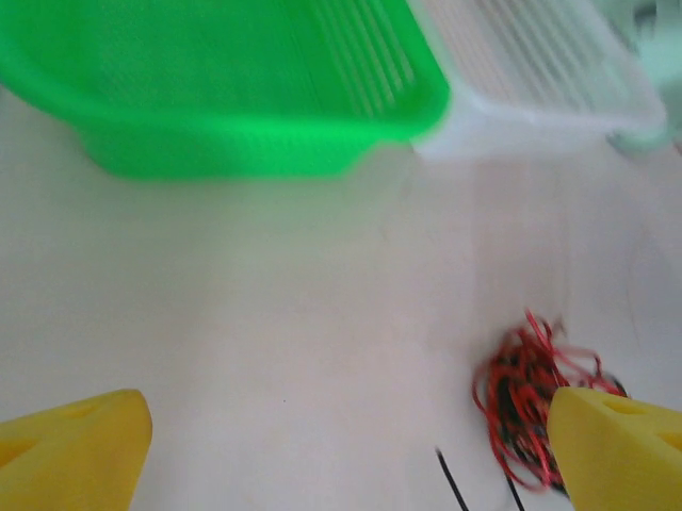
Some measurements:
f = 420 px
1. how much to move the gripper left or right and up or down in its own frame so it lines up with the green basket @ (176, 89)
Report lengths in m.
left: 0.129, up: 0.048
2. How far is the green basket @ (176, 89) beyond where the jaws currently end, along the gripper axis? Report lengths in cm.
26.8
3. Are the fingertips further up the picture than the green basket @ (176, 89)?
no
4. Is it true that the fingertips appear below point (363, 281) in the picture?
yes
